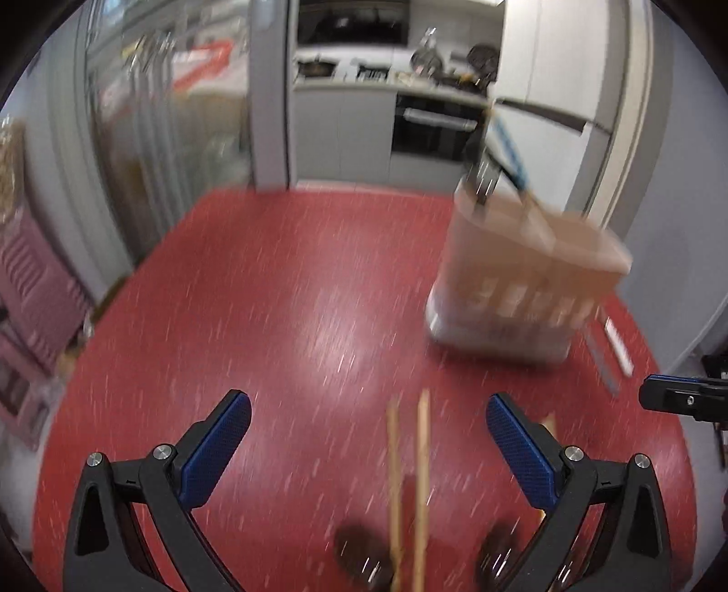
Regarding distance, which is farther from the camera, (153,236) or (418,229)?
(153,236)

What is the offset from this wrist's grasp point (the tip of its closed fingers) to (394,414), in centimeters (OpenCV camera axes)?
(2.1, 4.6, 8.0)

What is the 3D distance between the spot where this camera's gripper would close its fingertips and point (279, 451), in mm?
107

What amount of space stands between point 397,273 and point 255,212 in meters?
0.270

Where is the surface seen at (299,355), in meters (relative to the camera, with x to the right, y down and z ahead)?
(-0.060, 0.039, 0.242)

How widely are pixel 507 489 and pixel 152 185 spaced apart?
0.877 meters

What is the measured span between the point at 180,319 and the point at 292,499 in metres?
0.220

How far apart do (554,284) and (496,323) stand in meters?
0.061

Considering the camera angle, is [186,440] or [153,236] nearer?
[186,440]

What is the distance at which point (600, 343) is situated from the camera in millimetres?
270

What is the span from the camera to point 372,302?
29.4 cm

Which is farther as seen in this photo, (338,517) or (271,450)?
(271,450)

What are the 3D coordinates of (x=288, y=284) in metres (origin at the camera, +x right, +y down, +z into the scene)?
(-0.088, -0.030, 0.304)

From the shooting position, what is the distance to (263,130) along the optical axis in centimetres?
41.5

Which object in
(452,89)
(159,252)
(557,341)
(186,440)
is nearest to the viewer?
(186,440)

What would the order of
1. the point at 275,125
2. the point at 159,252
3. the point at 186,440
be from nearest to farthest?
1. the point at 186,440
2. the point at 159,252
3. the point at 275,125

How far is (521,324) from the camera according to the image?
0.696 ft

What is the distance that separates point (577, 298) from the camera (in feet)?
0.583

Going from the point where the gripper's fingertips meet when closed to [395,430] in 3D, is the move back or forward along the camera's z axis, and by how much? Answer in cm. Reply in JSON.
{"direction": "forward", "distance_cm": 7.1}

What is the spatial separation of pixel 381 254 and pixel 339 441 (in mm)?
239

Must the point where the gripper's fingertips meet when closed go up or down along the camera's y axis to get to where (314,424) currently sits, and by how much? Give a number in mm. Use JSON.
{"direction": "down", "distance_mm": 51}

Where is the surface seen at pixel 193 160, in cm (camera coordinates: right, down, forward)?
(-42.2, -36.5, 51.3)

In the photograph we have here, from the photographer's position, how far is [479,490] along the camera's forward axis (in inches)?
6.55

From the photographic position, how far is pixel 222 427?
83 mm

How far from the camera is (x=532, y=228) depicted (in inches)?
8.05

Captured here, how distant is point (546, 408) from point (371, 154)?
188.3 centimetres

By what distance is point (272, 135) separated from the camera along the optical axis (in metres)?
0.421
